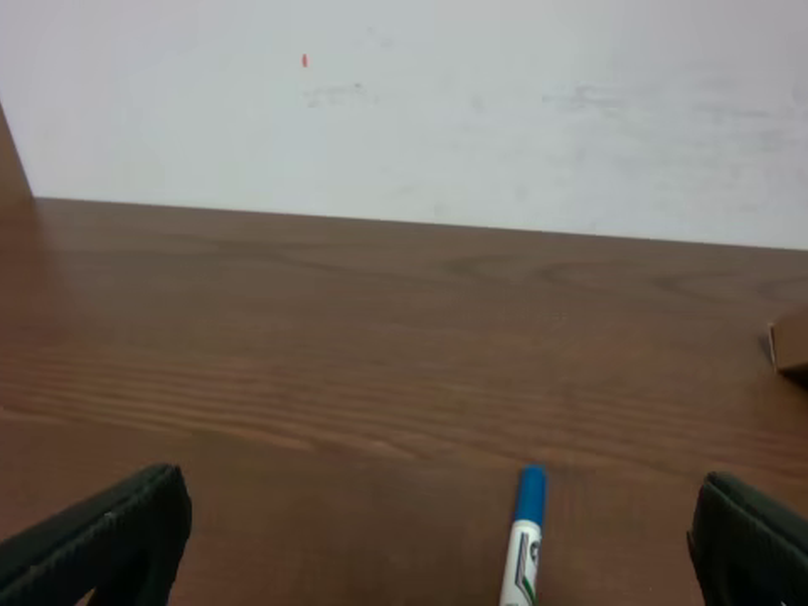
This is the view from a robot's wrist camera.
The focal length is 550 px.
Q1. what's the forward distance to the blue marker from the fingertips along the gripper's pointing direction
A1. That'd be 12.0 cm.

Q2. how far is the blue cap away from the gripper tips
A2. Around 22.6 cm, I'd say.

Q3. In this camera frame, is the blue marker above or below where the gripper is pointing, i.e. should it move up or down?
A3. Camera frame says down.

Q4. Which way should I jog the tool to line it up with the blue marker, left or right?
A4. Right!

